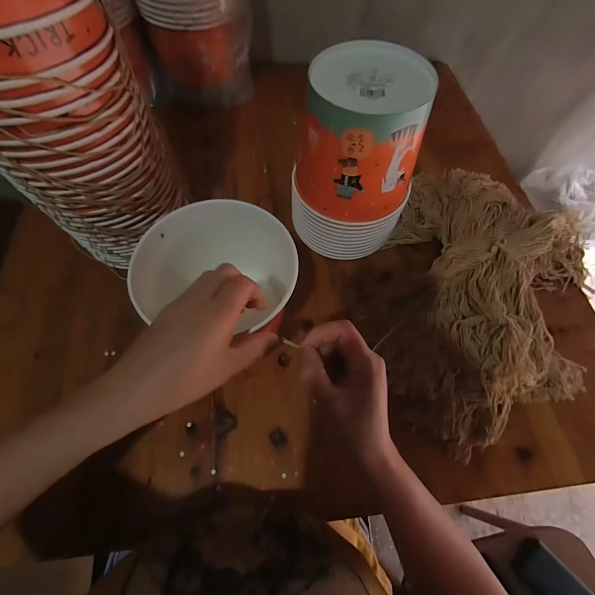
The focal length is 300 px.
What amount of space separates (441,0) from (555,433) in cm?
83.0

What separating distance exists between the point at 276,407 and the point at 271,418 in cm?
1.3

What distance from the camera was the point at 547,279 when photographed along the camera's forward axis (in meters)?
0.441

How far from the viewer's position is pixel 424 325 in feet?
1.222

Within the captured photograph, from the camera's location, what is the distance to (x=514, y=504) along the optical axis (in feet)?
2.949

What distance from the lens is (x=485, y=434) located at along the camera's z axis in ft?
1.096

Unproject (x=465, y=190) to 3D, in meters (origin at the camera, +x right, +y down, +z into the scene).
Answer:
(0.249, -0.158, 0.440)

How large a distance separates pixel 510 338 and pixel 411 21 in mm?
725

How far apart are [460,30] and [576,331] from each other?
0.701 metres

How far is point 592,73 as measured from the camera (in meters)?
0.790

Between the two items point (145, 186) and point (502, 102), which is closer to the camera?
point (145, 186)

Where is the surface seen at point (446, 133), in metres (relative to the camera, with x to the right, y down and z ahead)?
(0.294, -0.323, 0.584)

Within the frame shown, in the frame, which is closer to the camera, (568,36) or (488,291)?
(488,291)

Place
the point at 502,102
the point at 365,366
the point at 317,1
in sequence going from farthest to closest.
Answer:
1. the point at 502,102
2. the point at 317,1
3. the point at 365,366

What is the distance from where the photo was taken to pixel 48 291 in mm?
407

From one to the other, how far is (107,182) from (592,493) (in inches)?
57.94

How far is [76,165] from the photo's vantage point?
286mm

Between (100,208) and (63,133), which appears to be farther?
(100,208)

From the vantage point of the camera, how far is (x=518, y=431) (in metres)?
0.357

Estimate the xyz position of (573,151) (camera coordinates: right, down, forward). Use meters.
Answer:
(0.919, -0.487, 0.990)

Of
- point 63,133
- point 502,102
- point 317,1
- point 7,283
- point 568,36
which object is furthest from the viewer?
point 502,102

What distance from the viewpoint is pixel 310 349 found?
248 millimetres

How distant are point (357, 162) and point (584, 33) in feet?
2.839
